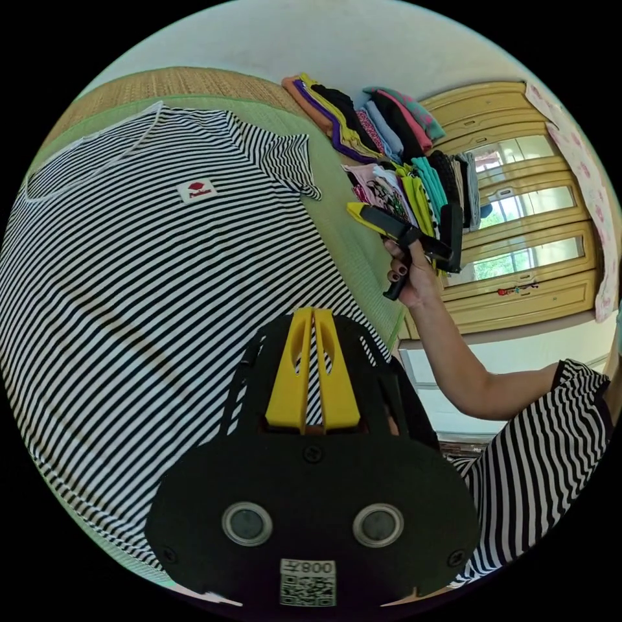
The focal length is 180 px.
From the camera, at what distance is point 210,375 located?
17.0 centimetres

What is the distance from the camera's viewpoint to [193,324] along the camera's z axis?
16.7cm

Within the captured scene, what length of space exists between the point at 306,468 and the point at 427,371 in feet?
6.895

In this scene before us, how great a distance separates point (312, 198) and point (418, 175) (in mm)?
370

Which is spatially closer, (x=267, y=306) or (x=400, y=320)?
(x=267, y=306)

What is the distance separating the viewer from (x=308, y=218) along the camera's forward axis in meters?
0.307

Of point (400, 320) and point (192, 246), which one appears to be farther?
point (400, 320)

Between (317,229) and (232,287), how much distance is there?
20.3cm

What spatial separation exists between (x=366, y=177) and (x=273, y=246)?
18.97 inches

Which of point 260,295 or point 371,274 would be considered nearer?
point 260,295

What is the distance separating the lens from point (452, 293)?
1.228 metres

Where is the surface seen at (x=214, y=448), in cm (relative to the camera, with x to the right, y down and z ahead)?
(-3.3, 4.3, 4.6)

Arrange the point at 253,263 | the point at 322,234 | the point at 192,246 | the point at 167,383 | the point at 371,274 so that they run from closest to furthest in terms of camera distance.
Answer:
the point at 167,383 < the point at 192,246 < the point at 253,263 < the point at 322,234 < the point at 371,274

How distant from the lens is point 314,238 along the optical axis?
1.006 ft

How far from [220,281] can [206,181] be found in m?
0.157

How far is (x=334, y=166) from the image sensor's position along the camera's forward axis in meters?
0.434

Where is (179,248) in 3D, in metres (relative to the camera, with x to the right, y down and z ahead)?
(-0.152, -0.078, 0.165)

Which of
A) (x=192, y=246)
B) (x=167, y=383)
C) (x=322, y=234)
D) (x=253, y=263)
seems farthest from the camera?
(x=322, y=234)

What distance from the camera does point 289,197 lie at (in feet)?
0.928

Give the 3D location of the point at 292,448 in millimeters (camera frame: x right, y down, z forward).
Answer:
(-7, 41, 49)

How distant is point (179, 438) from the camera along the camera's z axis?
13.1 cm

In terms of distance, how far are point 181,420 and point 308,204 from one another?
390 mm

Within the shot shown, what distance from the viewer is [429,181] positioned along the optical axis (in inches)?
15.31
